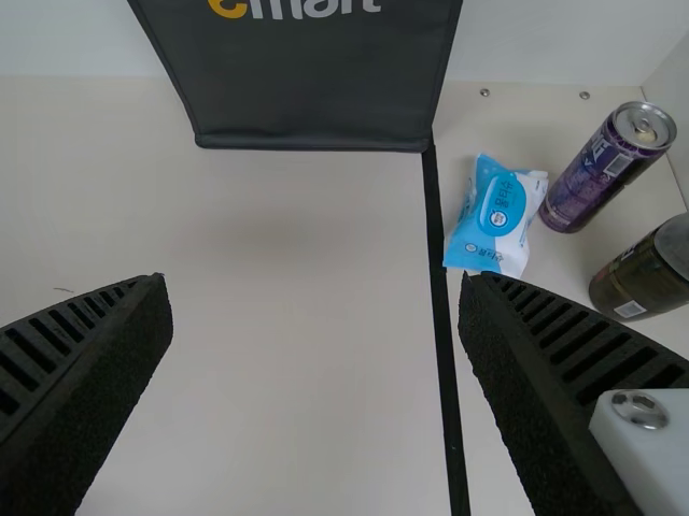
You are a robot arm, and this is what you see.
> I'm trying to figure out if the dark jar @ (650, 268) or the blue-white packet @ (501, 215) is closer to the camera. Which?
The dark jar is nearer.
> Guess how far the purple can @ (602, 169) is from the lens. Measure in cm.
It's 39.8 centimetres away.
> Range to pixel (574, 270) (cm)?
About 47.9 centimetres.
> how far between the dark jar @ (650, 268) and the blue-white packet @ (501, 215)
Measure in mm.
140 millimetres
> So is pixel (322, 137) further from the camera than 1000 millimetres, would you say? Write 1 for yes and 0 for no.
0
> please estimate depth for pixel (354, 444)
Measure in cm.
It's 39.9 centimetres away.
